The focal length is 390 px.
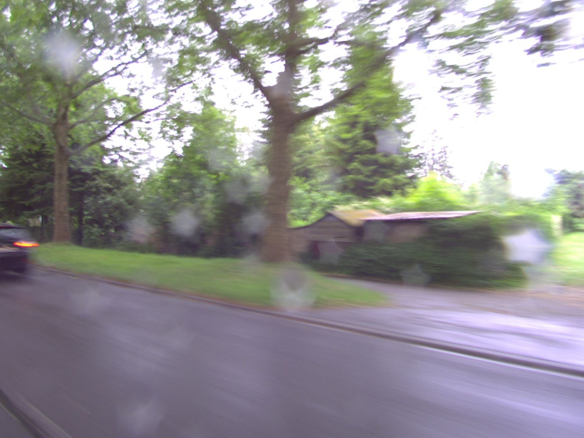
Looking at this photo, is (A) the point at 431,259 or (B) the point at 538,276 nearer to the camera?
(A) the point at 431,259

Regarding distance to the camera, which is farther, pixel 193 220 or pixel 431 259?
pixel 193 220

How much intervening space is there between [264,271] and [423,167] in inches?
1074

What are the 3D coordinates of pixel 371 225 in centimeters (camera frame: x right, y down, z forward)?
(317, 24, 1625)

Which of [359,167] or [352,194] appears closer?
[359,167]

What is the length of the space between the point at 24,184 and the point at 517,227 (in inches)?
1377

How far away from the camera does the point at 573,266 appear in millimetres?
16965

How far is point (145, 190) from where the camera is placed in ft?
92.4

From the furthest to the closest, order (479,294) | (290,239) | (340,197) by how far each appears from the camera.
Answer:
(340,197) → (479,294) → (290,239)

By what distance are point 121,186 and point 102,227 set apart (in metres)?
3.57

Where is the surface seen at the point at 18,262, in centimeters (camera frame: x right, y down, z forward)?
(-629, 99, 849)

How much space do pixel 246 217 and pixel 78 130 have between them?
48.2 feet

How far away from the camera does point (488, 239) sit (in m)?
12.9

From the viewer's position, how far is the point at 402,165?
1287 inches

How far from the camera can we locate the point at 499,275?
12.8 metres

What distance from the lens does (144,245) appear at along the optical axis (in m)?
24.4

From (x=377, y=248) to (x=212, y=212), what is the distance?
8.67m

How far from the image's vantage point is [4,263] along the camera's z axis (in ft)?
27.1

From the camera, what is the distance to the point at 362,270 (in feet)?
48.8

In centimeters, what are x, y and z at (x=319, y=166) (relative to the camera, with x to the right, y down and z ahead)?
(125, -234, 1824)

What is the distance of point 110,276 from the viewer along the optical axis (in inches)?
375

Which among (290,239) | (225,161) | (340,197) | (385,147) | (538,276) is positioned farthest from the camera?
(385,147)

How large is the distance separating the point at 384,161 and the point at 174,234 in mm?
17143
